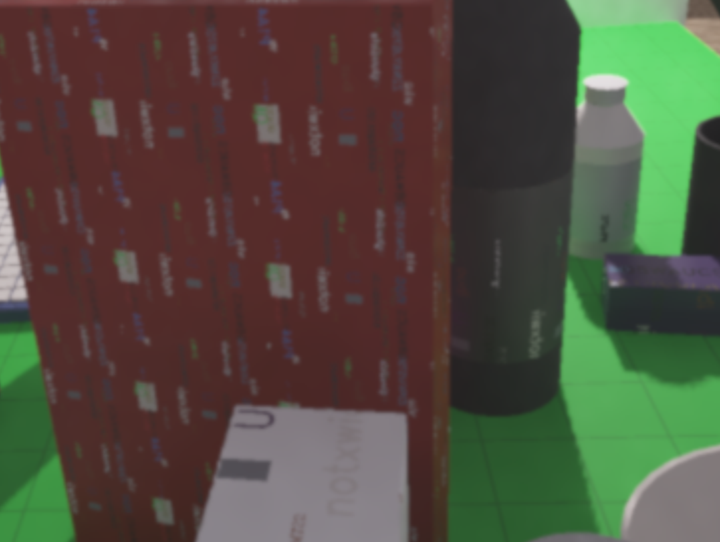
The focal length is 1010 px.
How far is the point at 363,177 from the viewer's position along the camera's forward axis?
40.2 centimetres

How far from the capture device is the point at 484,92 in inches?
21.52

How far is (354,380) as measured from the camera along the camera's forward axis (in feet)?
1.484

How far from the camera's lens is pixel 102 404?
494mm

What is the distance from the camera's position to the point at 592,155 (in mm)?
779

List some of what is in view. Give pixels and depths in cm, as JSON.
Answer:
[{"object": "box", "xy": [227, 225], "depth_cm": 42.6}, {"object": "bottle", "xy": [605, 171], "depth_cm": 78.3}]

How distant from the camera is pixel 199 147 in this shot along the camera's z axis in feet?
1.347

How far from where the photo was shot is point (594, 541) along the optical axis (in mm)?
407
